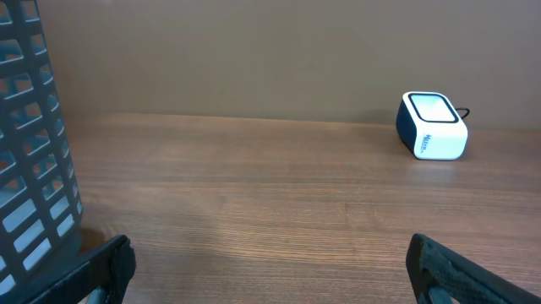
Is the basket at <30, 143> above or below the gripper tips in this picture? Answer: Above.
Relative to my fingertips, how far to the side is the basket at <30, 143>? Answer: 193 millimetres left.
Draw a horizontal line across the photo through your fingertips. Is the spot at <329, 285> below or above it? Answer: Below.
